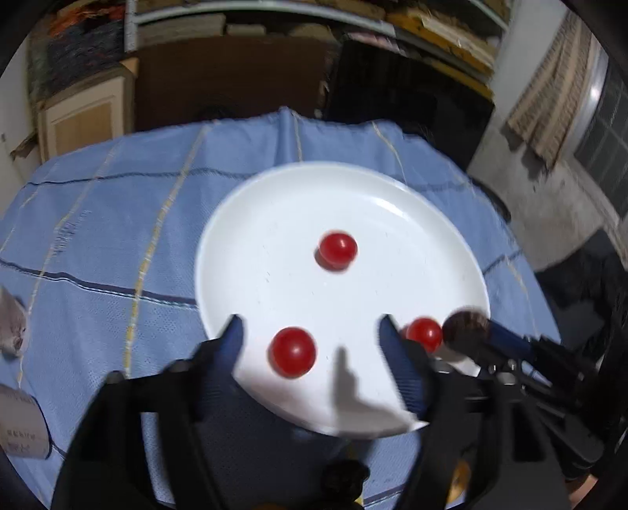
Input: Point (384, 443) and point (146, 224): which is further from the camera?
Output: Point (146, 224)
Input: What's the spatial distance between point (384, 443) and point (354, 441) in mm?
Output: 24 mm
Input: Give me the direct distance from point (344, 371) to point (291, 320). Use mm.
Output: 54 mm
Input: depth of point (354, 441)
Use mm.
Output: 130 mm
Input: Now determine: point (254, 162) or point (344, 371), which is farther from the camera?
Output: Point (254, 162)
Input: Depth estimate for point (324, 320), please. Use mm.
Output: 178 mm
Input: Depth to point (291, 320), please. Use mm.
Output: 172 mm
